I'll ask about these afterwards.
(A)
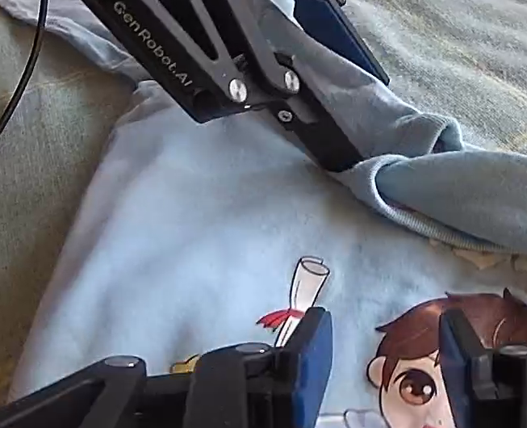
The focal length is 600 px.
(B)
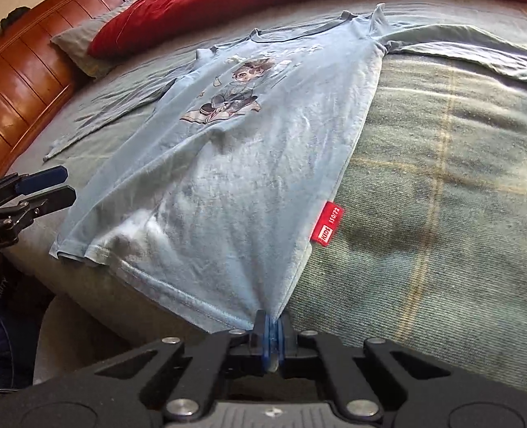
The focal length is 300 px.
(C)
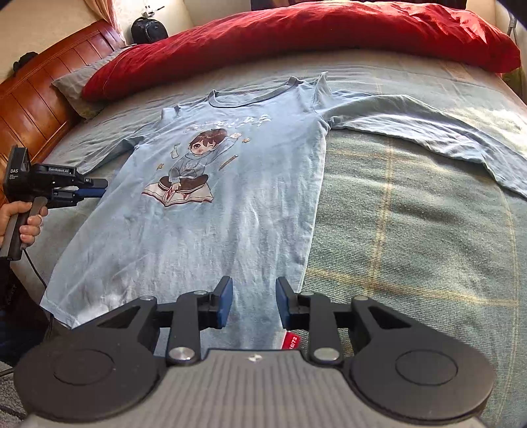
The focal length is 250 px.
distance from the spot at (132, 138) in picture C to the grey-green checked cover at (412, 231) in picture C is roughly 52.7 centimeters
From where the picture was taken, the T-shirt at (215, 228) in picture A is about 21.2 centimeters away.
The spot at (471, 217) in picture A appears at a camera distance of 19.3 centimeters.
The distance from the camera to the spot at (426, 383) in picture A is 16.5 centimeters.
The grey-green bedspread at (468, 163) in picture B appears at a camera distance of 19.0 centimeters.
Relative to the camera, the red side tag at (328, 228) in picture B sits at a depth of 20.1 centimeters.
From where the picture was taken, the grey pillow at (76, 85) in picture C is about 90.5 centimeters away.
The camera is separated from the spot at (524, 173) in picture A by 18.4 centimeters.
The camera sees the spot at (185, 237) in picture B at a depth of 24.2 centimeters.
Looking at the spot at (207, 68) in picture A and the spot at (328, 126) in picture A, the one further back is the spot at (328, 126) in picture A.
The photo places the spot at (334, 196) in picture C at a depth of 23.0 centimeters.
